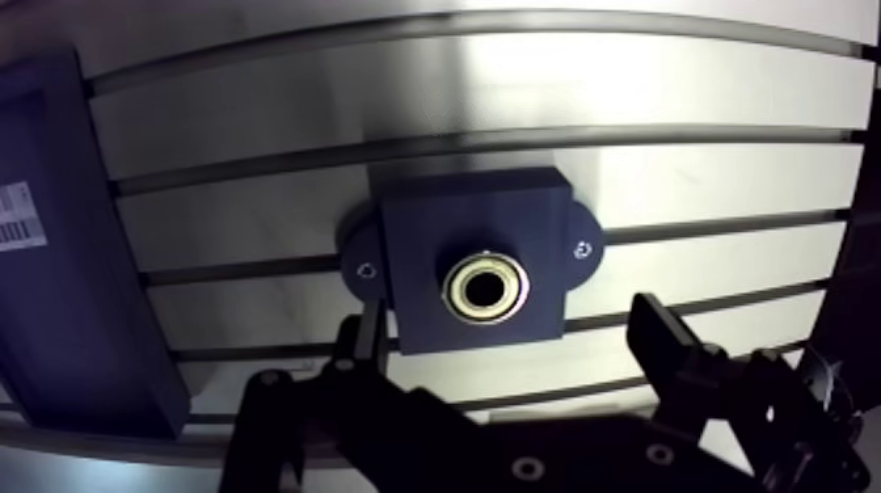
distance the housing near column 433, row 216 and the bearing near column 488, row 258
In centimeters, please. No need to be exact. Return JSON.
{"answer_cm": 3}
